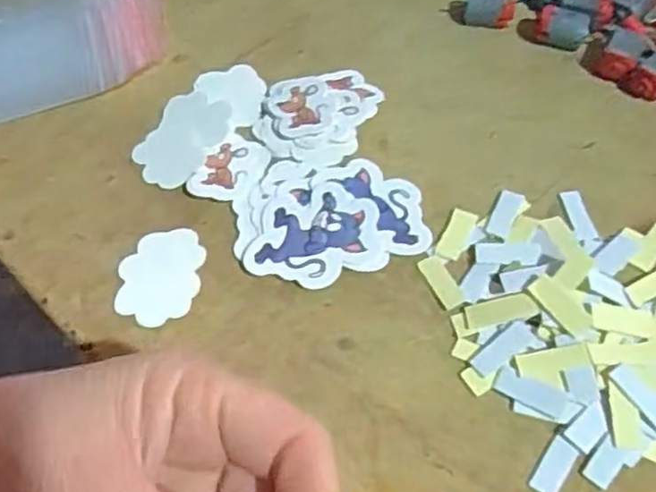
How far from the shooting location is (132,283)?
32.4 centimetres

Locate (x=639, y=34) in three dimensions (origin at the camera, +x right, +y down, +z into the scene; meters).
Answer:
(0.169, -0.115, 0.385)

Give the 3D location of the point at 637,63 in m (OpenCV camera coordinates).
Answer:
(0.161, -0.095, 0.369)

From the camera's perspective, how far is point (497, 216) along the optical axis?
0.333m

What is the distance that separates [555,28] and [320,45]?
0.131 m

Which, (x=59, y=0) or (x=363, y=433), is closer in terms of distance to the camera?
(x=363, y=433)

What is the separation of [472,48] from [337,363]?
8.19 inches

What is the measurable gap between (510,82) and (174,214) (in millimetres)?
194

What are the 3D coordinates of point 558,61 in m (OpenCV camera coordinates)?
(0.129, -0.103, 0.396)

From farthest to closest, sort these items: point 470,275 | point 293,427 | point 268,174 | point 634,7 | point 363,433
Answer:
point 634,7 > point 268,174 > point 470,275 > point 363,433 > point 293,427

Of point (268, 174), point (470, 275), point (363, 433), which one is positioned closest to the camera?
point (363, 433)

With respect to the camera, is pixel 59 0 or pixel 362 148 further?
pixel 59 0

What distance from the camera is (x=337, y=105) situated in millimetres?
371

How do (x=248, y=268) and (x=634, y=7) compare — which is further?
(x=634, y=7)

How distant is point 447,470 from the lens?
271 millimetres

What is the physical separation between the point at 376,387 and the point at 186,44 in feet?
0.774

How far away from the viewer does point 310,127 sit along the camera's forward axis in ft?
1.194

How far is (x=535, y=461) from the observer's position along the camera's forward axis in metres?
0.270

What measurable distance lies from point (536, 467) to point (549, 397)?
2.8 centimetres

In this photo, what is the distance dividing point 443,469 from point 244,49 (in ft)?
0.849

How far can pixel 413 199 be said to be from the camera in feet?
1.110

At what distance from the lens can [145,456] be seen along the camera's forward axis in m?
0.187

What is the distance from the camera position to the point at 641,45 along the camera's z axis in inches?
15.01
